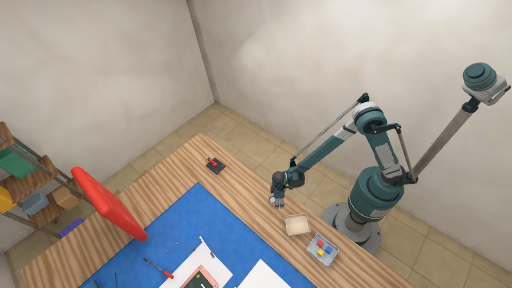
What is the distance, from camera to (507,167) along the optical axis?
1.483m

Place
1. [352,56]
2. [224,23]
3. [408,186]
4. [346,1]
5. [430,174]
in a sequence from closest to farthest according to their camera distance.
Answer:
[346,1], [352,56], [430,174], [408,186], [224,23]

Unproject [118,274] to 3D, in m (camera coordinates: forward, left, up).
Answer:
(1.488, 0.892, -0.847)

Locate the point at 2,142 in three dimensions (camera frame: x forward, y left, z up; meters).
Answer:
(1.679, 1.856, 0.011)

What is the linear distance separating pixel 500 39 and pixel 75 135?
3380 millimetres

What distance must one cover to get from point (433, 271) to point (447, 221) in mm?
459

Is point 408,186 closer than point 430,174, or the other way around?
point 430,174

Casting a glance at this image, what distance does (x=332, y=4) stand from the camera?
1587mm

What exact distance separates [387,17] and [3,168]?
122.73 inches

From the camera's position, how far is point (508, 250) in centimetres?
185.0

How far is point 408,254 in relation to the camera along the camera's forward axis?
2111mm

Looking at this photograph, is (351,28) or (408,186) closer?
(351,28)

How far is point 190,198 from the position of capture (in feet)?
5.891

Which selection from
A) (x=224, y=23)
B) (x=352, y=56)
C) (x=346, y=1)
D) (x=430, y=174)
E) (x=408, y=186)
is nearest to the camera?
(x=346, y=1)

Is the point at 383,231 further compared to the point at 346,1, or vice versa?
the point at 383,231

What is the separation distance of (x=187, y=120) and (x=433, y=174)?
118.94 inches

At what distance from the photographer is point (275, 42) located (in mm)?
2142

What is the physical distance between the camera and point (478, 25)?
1.170 metres

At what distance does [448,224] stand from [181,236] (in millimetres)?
2338

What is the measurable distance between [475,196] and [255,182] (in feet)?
5.539

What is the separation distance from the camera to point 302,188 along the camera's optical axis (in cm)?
262.0

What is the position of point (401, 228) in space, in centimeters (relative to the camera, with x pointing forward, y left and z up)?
(226.0, -143.4, -83.3)

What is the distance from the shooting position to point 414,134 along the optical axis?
5.825ft
